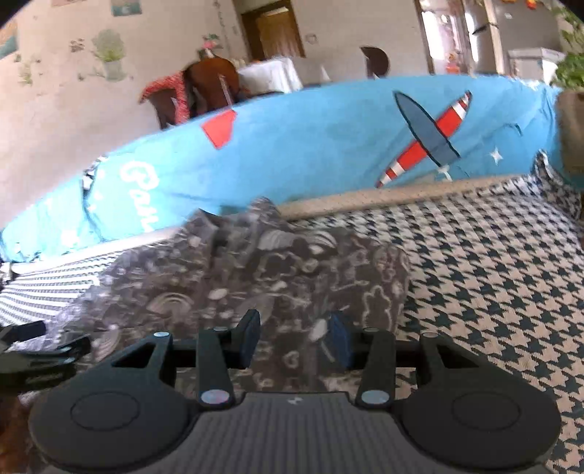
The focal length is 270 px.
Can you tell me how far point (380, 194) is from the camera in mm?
346

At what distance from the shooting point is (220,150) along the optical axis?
1.236 feet

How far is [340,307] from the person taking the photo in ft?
0.618

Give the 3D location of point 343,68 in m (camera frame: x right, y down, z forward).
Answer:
(0.671, -2.517, 3.047)

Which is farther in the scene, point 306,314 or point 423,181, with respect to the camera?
point 423,181

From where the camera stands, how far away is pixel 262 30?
9.742 ft

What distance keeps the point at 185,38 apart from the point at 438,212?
8.656ft

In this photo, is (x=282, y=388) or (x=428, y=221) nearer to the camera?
(x=282, y=388)

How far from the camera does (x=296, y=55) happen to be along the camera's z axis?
3.142 m

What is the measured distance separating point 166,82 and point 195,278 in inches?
59.32

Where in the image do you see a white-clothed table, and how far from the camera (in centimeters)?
(269, 74), 150.8 centimeters

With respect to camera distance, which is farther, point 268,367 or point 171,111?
point 171,111

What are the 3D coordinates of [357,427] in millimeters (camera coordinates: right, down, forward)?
(13, 36, 47)

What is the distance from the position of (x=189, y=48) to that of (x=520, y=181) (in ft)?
8.676

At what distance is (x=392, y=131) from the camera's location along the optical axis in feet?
1.083

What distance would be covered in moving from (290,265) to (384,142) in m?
0.220

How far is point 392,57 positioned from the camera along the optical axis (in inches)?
108.68

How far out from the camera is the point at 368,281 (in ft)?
0.635
